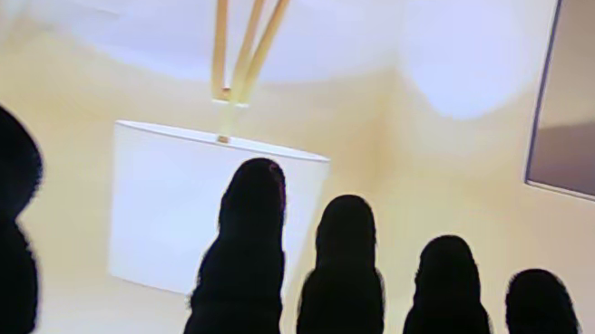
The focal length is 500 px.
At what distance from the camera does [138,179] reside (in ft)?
1.875

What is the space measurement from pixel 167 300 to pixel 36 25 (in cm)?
35.3

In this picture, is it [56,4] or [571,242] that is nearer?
[571,242]

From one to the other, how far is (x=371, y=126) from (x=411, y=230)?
120 mm

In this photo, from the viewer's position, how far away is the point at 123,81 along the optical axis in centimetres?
57.4

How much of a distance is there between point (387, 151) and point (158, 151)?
0.843 ft

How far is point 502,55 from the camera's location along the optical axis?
49.2 cm

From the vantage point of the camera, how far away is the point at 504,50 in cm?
49.1

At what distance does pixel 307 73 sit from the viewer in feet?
1.784

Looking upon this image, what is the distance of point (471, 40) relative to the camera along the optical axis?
0.499m

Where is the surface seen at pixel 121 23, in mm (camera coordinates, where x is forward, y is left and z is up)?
(576, 201, 164)

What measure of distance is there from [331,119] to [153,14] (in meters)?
0.236

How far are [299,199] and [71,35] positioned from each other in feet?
1.065

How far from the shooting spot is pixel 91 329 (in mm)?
592

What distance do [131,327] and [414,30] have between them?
0.462 m

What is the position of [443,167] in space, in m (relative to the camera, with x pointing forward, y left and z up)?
(0.519, -0.155, 0.000)

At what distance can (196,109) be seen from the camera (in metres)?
0.564

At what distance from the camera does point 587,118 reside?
18.67 inches

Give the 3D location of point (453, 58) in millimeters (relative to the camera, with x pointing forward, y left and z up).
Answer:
(506, -161, 111)
